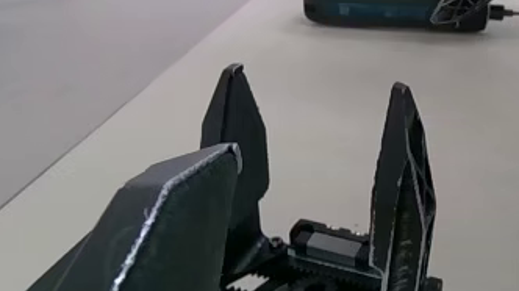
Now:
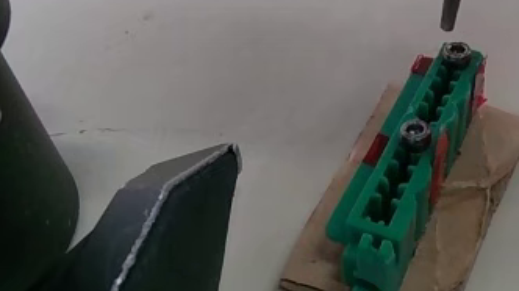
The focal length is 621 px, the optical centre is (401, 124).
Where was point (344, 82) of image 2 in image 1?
out of view
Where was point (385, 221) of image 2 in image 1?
out of view
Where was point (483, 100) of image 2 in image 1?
out of view
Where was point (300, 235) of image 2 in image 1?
out of view
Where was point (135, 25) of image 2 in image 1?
out of view
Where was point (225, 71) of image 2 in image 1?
out of view
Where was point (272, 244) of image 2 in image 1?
out of view
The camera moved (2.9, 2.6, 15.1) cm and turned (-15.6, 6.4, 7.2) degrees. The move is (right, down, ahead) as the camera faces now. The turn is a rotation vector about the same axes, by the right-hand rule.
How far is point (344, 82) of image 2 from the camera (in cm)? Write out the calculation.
Match in image 1: out of view, so can't triangulate
Depth ≈ 12.9 cm
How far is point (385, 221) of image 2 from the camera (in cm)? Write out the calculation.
Match in image 1: out of view, so can't triangulate
Depth ≈ 9.2 cm
